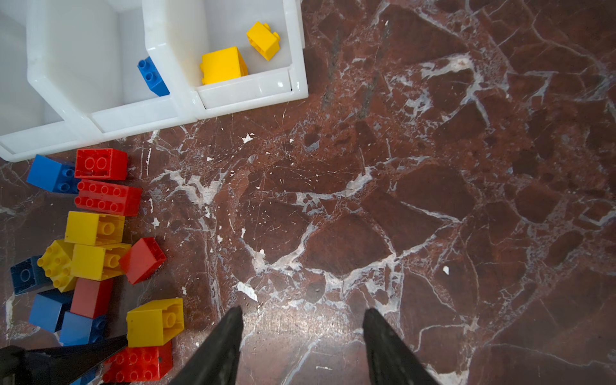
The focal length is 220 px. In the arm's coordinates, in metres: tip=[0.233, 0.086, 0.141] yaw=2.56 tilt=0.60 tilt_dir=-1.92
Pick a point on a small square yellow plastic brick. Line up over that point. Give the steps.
Small square yellow plastic brick: at (155, 321)
Going straight down, the gripper lands at: (318, 260)
Error right in the image ≈ -0.163 m
Error up in the image ≈ -0.054 m
Image right, in the arm's axes = (cos(yaw), sin(yaw)) = (cos(2.56), sin(2.56)) = (-0.836, 0.549)
Image up, in the arm's axes = (-sin(yaw), cos(yaw)) = (-0.549, -0.836)
Move = error right × image right + error up × image up = -0.163 × (-0.836, 0.549) + (-0.054) × (-0.549, -0.836) = (0.166, -0.044) m
Goal = tip + move = (0.233, 0.086) + (0.166, -0.044) = (0.399, 0.042) m
Distance to move = √(0.166² + (-0.044)²) = 0.172 m
Lined up before the move (within 0.02 m)? 0.172 ≥ 0.02, so no
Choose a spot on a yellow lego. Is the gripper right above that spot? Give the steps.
Yellow lego: at (223, 66)
Going straight down, the gripper lands at: (318, 260)
Error right in the image ≈ -0.090 m
Error up in the image ≈ 0.186 m
Image right, in the arm's axes = (cos(yaw), sin(yaw)) = (cos(2.56), sin(2.56)) = (-0.836, 0.549)
Image up, in the arm's axes = (-sin(yaw), cos(yaw)) = (-0.549, -0.836)
Move = error right × image right + error up × image up = -0.090 × (-0.836, 0.549) + 0.186 × (-0.549, -0.836) = (-0.027, -0.205) m
Goal = tip + move = (0.233, 0.086) + (-0.027, -0.205) = (0.206, -0.119) m
Distance to move = √((-0.027)² + (-0.205)²) = 0.207 m
Lined up (within 0.02 m)? 0.207 ≥ 0.02, so no
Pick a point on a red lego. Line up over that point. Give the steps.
Red lego: at (101, 163)
Going straight down, the gripper lands at: (318, 260)
Error right in the image ≈ -0.250 m
Error up in the image ≈ 0.104 m
Image right, in the arm's axes = (cos(yaw), sin(yaw)) = (cos(2.56), sin(2.56)) = (-0.836, 0.549)
Image up, in the arm's axes = (-sin(yaw), cos(yaw)) = (-0.549, -0.836)
Move = error right × image right + error up × image up = -0.250 × (-0.836, 0.549) + 0.104 × (-0.549, -0.836) = (0.152, -0.224) m
Goal = tip + move = (0.233, 0.086) + (0.152, -0.224) = (0.385, -0.138) m
Distance to move = √(0.152² + (-0.224)²) = 0.271 m
Lined up before the move (within 0.02 m)? 0.271 ≥ 0.02, so no
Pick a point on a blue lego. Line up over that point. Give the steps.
Blue lego: at (52, 174)
Going straight down, the gripper lands at: (318, 260)
Error right in the image ≈ -0.298 m
Error up in the image ≈ 0.090 m
Image right, in the arm's axes = (cos(yaw), sin(yaw)) = (cos(2.56), sin(2.56)) = (-0.836, 0.549)
Image up, in the arm's axes = (-sin(yaw), cos(yaw)) = (-0.549, -0.836)
Move = error right × image right + error up × image up = -0.298 × (-0.836, 0.549) + 0.090 × (-0.549, -0.836) = (0.200, -0.239) m
Goal = tip + move = (0.233, 0.086) + (0.200, -0.239) = (0.433, -0.153) m
Distance to move = √(0.200² + (-0.239)²) = 0.312 m
Lined up before the move (within 0.02 m)? 0.312 ≥ 0.02, so no
